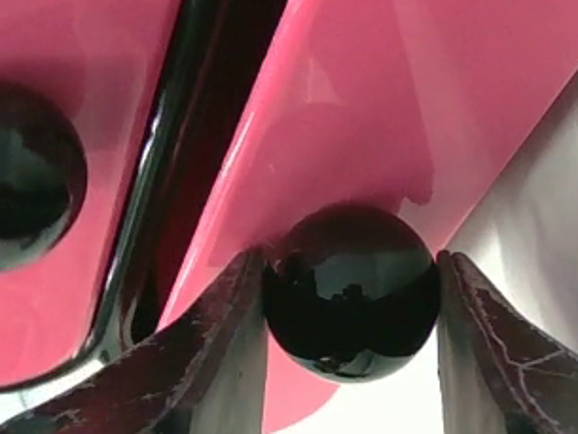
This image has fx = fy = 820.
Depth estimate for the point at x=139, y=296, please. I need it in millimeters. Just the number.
192
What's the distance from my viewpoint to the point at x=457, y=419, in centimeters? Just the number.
10.9
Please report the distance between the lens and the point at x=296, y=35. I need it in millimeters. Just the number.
110
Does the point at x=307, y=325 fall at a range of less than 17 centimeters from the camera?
yes
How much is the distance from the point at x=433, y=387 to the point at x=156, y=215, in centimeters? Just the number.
7.0
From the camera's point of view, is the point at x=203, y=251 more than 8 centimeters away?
yes
